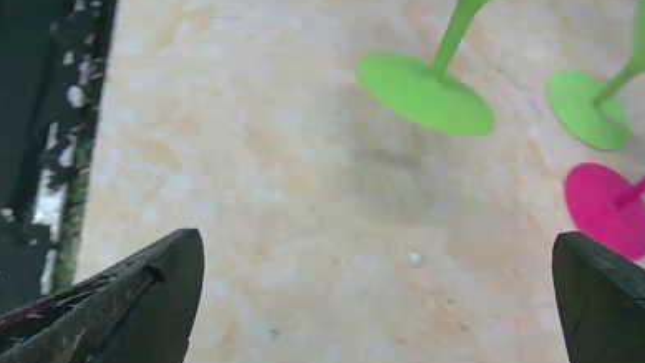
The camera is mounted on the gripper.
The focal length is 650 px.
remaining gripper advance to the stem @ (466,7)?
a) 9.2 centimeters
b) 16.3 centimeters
b) 16.3 centimeters
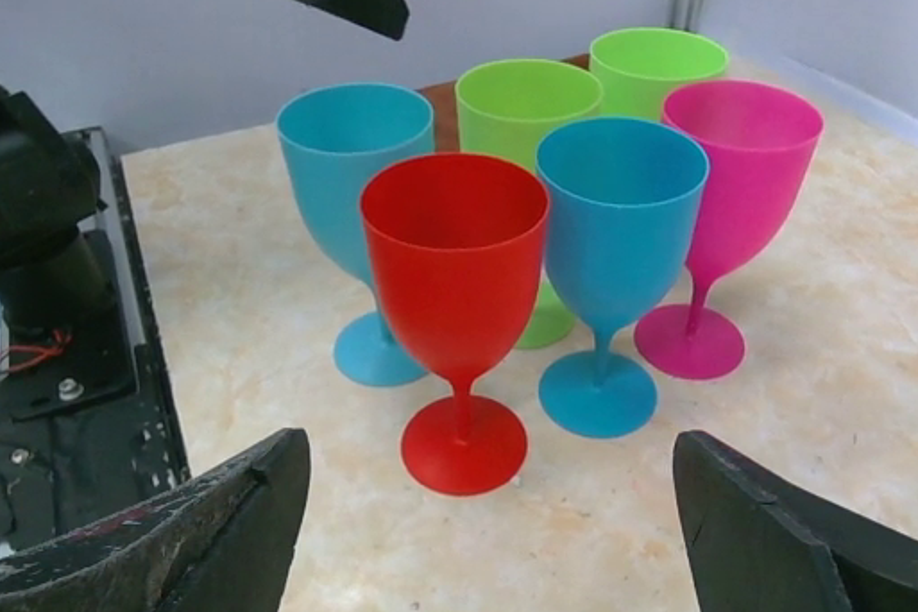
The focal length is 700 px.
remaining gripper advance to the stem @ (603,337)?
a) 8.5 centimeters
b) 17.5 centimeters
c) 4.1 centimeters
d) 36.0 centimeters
b) 17.5 centimeters
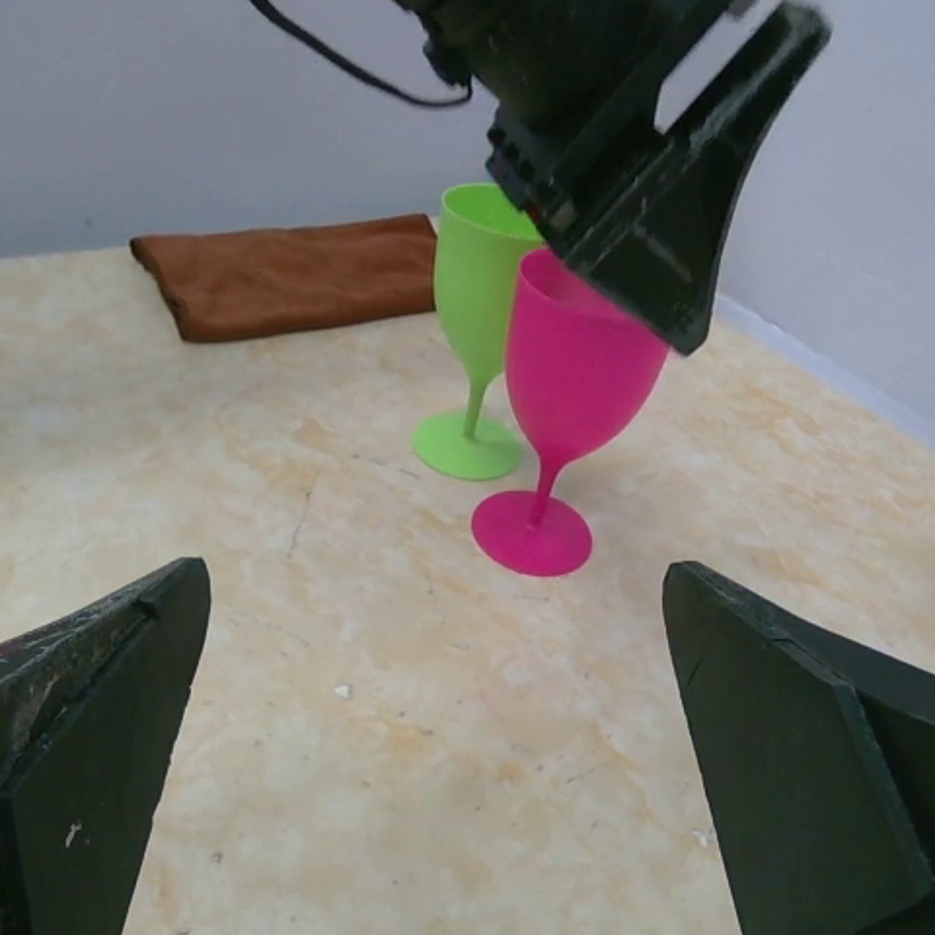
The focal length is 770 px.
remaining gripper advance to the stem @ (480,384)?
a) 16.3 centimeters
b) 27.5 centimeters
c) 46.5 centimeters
b) 27.5 centimeters
